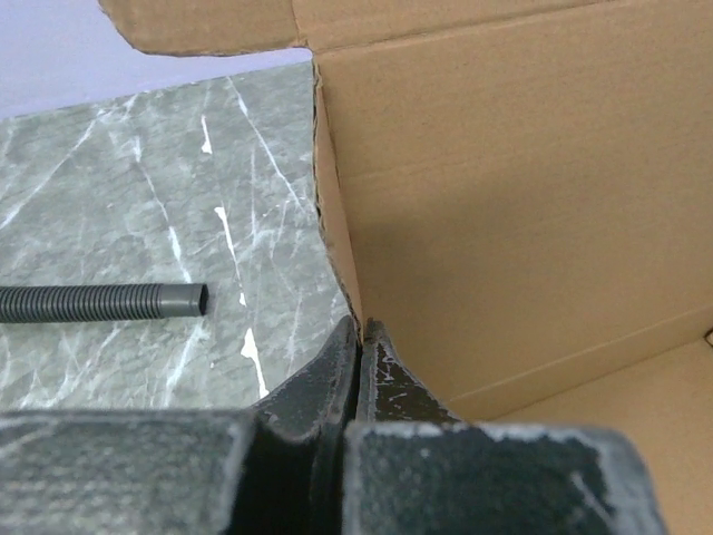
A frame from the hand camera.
- Estimate the distance from the camera to the spot at column 191, row 280.
A. 0.359 m B. 0.166 m
- A.
- Estimate the distance from the camera to the spot at column 329, row 411.
A. 0.119 m B. 0.079 m
- B.
- Estimate the distance from the camera to the spot at column 640, row 30.
A. 0.213 m B. 0.318 m C. 0.143 m
- C.
- Estimate the distance from the camera to the spot at column 211, row 135.
A. 1.398 m B. 0.435 m C. 0.780 m
- B.
